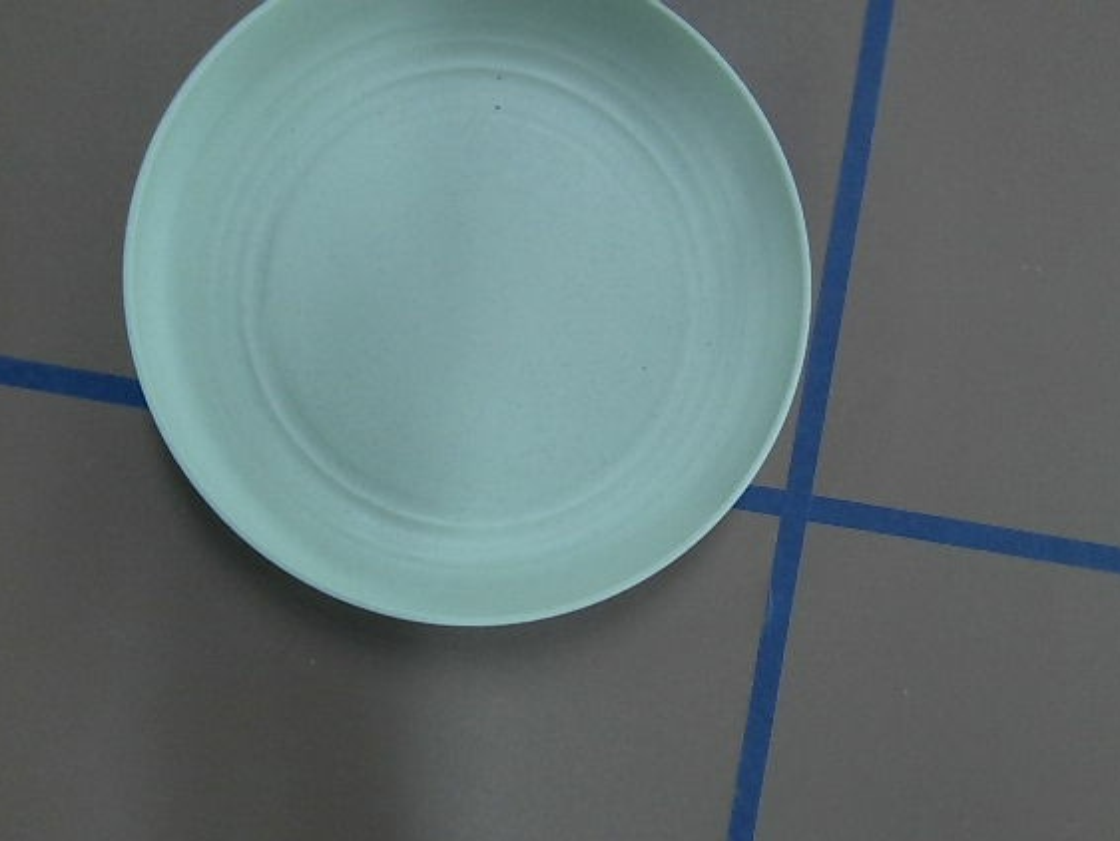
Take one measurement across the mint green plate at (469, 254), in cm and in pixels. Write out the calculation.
Real size ≈ 22.3 cm
Opposite edges: (128, 311), (806, 311)
Apparent size = 806 - 128 = 678 px
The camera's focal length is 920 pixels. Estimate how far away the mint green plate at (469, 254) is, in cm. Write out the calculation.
Depth = focal length × real size / apparent size = 920 × 22.3 / 678 = 30.3 cm
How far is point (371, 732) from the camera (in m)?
0.323
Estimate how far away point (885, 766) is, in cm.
33.7
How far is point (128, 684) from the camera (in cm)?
31.7
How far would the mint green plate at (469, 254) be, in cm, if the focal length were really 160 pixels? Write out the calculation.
Depth = focal length × real size / apparent size = 160 × 22.3 / 678 = 5.3 cm
